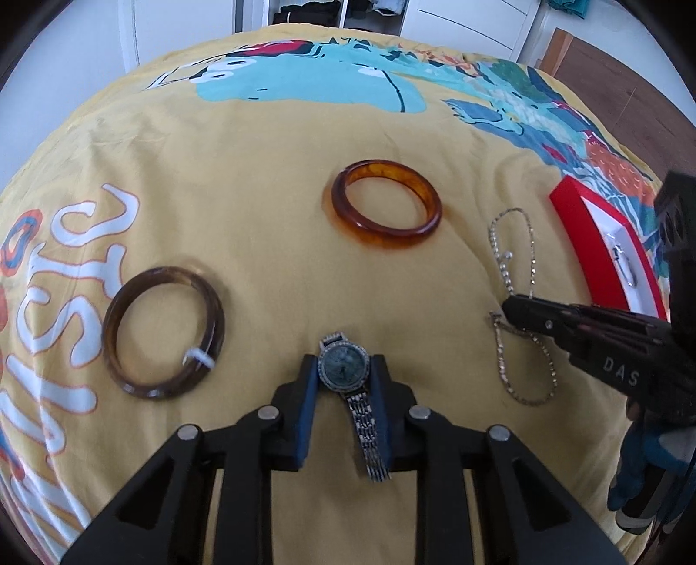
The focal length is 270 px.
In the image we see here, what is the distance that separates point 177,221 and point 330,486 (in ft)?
0.561

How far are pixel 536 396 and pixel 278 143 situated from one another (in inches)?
10.08

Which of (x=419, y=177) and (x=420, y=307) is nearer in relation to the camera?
(x=420, y=307)

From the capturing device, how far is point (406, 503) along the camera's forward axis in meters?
0.091

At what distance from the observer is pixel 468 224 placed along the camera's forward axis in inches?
6.82

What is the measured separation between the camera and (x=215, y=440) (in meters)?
0.067

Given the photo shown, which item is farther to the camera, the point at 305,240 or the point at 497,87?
the point at 497,87

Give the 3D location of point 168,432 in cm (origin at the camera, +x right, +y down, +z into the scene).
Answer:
(-8.0, 6.3, 9.0)

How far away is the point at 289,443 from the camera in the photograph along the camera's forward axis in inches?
2.73

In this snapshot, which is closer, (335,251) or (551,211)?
(335,251)

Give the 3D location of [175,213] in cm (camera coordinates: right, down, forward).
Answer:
(-11.1, -5.2, 14.5)

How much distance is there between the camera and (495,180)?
20.9 centimetres

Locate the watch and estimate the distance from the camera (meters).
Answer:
[344,372], 0.114 meters

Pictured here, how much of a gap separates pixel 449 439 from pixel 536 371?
0.363 ft

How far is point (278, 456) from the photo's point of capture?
2.55 inches

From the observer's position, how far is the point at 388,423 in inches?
2.96

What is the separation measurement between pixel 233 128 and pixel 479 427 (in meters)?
0.284

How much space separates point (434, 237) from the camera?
16.4 centimetres
